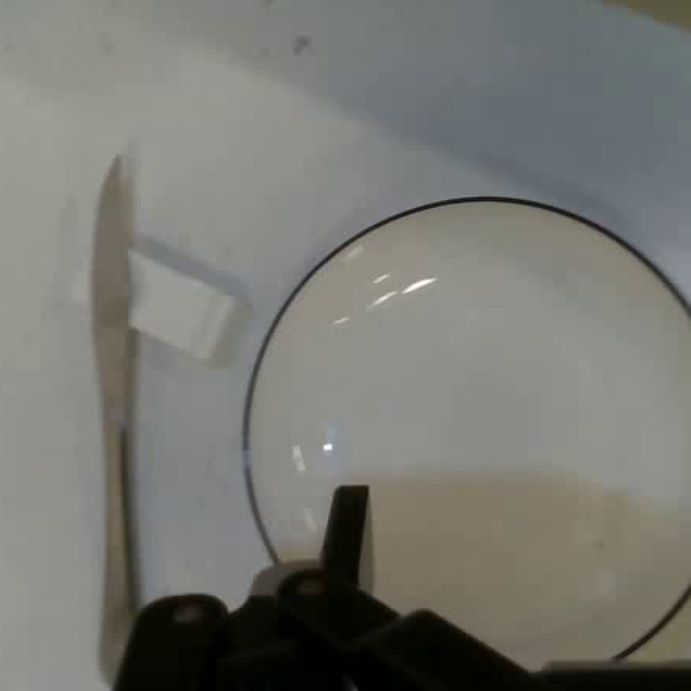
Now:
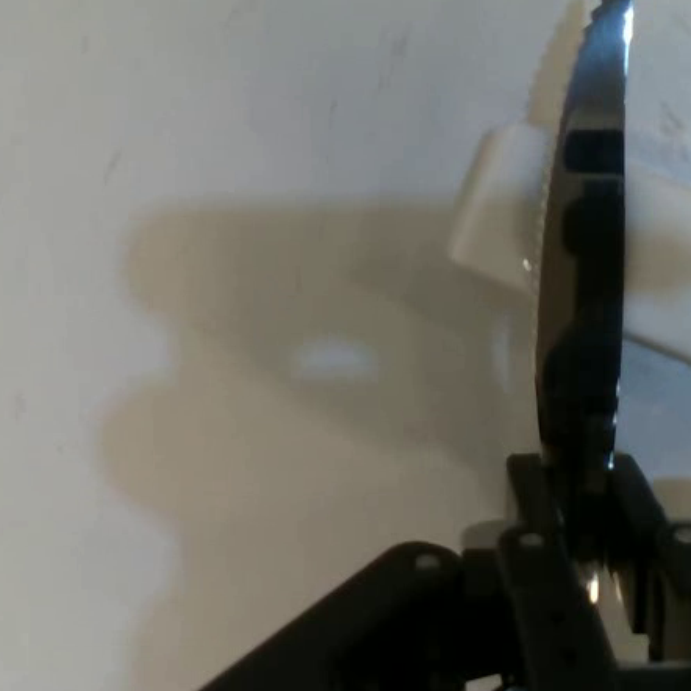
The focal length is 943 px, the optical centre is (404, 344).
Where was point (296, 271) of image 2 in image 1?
[4, 311]
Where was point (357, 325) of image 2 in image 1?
[29, 339]
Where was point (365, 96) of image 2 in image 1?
[43, 230]
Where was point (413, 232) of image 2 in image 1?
[59, 294]
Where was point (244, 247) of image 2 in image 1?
out of view
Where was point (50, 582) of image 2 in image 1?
out of view
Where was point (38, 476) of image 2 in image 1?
out of view
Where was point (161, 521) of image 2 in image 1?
out of view
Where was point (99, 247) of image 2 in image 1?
out of view
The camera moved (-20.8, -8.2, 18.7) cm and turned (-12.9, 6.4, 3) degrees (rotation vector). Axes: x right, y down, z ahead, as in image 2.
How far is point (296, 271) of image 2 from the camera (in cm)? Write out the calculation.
Match in image 1: (4, 311)
Lens distortion: small
With the camera's turn undone = (4, 311) rotated by (12.9, -6.4, -3) degrees = (-150, 111)
Shift in x = -150 - 296 = -446 px
Pixels from centre = -150 - 404 = -554 px
Depth = (focal length · move right - pixels from centre · move ahead) / shift = (943 · (-20.8) - (-554) · 18.7) / (-446) = (-19614.4 - (-10359.8)) / (-446) = -9254.6 / (-446) = 20.8 cm
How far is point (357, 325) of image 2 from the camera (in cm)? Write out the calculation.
Match in image 1: (29, 339)
Lens distortion: small
With the camera's turn undone = (29, 339) rotated by (12.9, -6.4, -3) degrees = (-117, 141)
Shift in x = -117 - 357 = -474 px
Pixels from centre = -117 - 404 = -521 px
Depth = (focal length · move right - pixels from centre · move ahead) / shift = (943 · (-20.8) - (-521) · 18.7) / (-474) = (-19614.4 - (-9742.7)) / (-474) = -9871.7 / (-474) = 20.8 cm
